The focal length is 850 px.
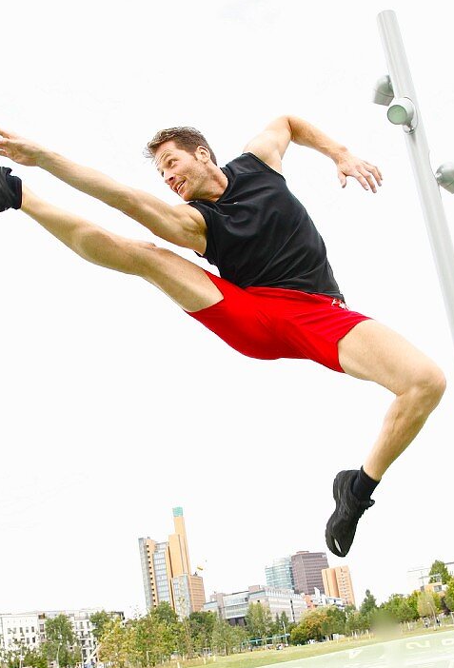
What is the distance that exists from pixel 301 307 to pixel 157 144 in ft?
2.45

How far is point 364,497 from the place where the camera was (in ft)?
8.03

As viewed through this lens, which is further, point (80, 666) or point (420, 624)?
point (80, 666)

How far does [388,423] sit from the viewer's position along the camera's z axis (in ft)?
7.74

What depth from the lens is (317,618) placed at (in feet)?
23.2

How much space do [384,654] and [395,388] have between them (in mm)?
3807

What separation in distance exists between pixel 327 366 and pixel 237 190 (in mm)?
668

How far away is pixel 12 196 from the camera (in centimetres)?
246

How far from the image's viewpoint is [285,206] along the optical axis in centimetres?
278

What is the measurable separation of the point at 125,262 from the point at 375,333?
2.43ft

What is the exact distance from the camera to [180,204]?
2651 mm

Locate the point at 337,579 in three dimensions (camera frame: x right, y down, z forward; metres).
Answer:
(0.88, 1.96, 6.76)

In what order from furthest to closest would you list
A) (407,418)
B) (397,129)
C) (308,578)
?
(308,578), (397,129), (407,418)

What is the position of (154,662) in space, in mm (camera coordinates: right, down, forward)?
(-886, 4034, 10425)

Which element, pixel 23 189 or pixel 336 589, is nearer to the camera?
pixel 23 189

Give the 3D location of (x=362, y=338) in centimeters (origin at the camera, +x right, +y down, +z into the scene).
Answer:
(39, 1, 242)

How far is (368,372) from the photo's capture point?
7.83 feet

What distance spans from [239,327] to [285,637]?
5.89m

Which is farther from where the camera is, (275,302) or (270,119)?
(270,119)

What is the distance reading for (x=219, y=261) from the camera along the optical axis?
8.85 ft

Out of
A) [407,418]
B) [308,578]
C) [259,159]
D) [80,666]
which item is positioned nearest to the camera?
[407,418]

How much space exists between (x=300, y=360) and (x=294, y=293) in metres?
0.26

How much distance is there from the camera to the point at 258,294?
2639mm
